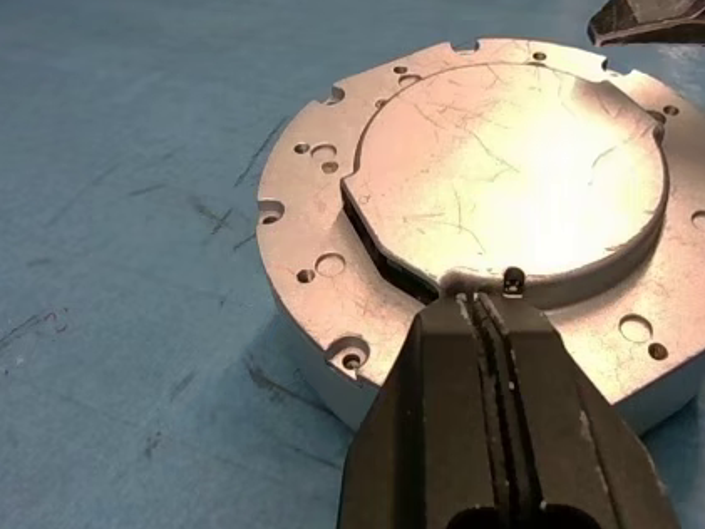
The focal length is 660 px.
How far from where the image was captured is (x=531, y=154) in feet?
0.411

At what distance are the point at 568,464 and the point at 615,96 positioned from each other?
0.097 m

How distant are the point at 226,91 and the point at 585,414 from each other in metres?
0.219

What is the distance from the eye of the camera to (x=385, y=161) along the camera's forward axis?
0.127 meters

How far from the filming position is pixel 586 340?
0.103 meters

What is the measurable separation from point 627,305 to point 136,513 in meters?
0.094

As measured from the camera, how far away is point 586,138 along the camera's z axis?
0.127 metres

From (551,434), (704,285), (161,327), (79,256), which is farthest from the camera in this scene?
(79,256)

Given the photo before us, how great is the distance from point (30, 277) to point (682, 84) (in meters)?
0.228

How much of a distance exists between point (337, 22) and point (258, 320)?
193 millimetres

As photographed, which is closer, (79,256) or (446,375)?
(446,375)

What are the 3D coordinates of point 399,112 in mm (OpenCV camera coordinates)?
(10, -31, 136)

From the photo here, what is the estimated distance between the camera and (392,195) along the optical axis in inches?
4.80

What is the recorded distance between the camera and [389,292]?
114 mm

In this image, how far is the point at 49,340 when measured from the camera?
0.521 ft

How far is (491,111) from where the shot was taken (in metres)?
0.135

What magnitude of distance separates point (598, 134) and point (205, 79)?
0.181 metres

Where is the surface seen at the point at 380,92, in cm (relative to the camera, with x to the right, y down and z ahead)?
(0.6, -3.8, 14.7)

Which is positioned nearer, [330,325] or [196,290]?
[330,325]

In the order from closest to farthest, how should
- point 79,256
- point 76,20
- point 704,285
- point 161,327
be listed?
point 704,285 < point 161,327 < point 79,256 < point 76,20

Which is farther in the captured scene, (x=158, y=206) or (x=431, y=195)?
(x=158, y=206)

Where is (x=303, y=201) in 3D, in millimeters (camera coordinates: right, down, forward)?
(-9, -12, 129)

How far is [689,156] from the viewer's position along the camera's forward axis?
0.126 m
